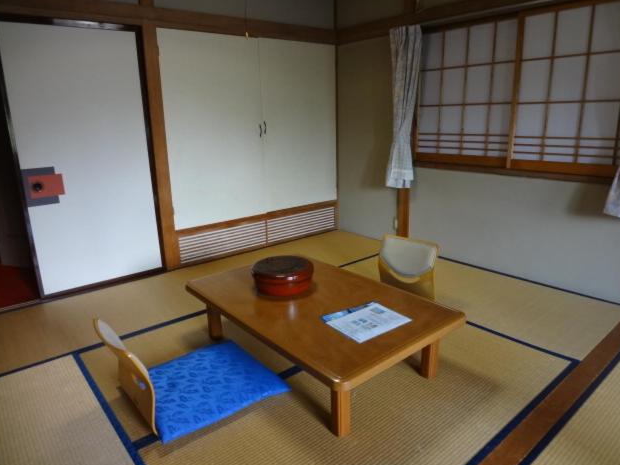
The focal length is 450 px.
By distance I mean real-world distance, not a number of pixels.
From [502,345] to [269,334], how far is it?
4.87 feet

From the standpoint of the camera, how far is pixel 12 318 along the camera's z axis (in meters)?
3.13

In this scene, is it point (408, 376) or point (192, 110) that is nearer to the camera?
point (408, 376)

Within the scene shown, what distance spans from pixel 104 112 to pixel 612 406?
3700mm

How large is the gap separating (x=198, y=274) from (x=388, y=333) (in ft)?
7.84

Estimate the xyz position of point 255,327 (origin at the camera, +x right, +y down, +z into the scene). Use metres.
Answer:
(-0.24, 0.42, 1.98)

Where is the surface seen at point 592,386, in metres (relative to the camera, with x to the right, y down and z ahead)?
(1.40, 0.76, 2.22)

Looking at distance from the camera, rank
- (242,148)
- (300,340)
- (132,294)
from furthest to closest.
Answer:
(242,148) > (132,294) > (300,340)

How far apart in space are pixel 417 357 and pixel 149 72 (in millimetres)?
2930

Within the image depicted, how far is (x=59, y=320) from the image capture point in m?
3.09

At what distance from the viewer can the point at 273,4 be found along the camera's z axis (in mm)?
4172

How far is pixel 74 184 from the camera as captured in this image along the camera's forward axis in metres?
3.39

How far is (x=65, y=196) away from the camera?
336 centimetres

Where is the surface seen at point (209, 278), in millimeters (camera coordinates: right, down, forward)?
(-581, 266, 2584)

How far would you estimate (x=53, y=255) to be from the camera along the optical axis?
11.1 feet

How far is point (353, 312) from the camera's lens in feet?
6.86

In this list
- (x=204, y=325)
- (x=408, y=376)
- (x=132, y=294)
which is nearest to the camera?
(x=408, y=376)

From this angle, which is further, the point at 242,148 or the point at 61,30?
the point at 242,148

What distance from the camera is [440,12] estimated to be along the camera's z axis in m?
3.64

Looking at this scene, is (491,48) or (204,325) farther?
(491,48)

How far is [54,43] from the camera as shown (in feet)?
10.3

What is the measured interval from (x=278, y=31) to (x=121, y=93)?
162 cm

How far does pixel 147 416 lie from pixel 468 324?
197 centimetres
